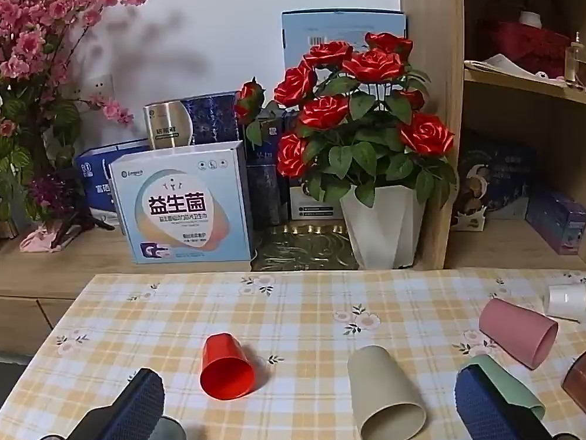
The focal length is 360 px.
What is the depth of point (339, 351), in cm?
48.2
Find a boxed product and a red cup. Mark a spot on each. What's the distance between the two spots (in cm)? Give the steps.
Boxed product: pixel (184, 204), depth ≈ 67.8 cm
Red cup: pixel (226, 377), depth ≈ 43.5 cm
Difference in the image plane ≈ 29.6 cm
Depth difference = 67.8 − 43.5 = 24.3 cm
Distance = √(difference in the image plane² + depth difference²) = √(29.6² + 24.3²) = 38.3 cm
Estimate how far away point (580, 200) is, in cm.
68.0
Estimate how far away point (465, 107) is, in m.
0.793
